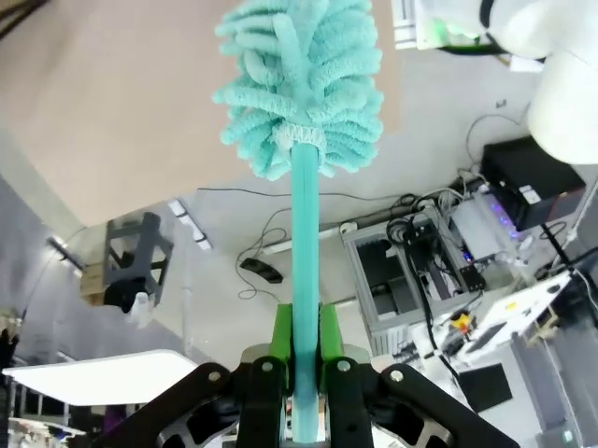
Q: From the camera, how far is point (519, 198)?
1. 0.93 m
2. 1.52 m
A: 2
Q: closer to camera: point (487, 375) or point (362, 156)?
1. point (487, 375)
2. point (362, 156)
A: 2
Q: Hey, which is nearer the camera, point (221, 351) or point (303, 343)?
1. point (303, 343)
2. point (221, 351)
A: 1
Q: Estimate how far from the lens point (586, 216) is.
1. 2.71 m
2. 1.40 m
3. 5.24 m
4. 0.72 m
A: 1
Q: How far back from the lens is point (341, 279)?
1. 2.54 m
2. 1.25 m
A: 1
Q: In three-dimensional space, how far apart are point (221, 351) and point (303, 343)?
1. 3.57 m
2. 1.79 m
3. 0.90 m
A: 1
